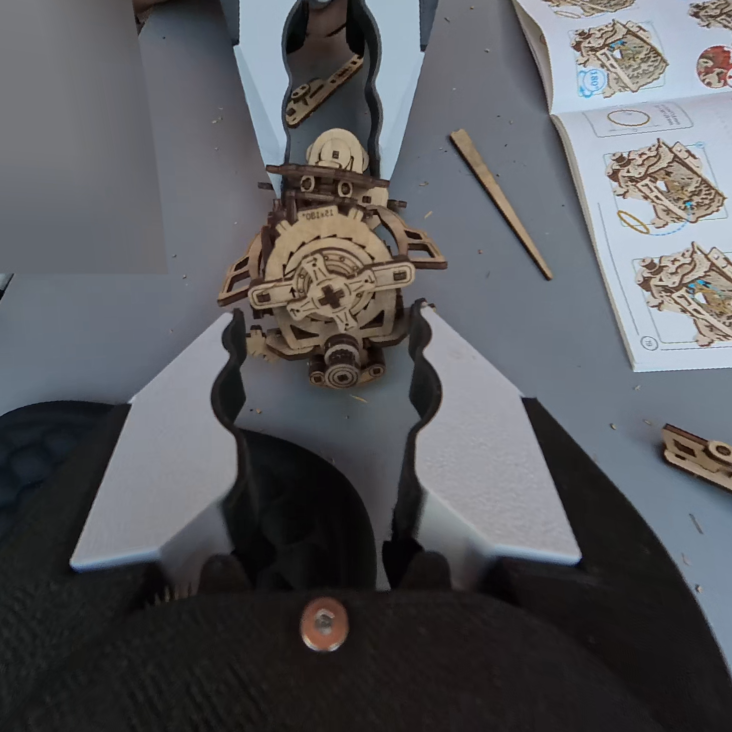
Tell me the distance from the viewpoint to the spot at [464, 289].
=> around 19.2 cm
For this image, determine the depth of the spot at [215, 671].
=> around 4.7 cm
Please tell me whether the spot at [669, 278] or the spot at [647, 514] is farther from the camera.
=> the spot at [669, 278]
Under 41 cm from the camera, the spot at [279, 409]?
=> yes
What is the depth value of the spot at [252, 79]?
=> around 16.5 cm
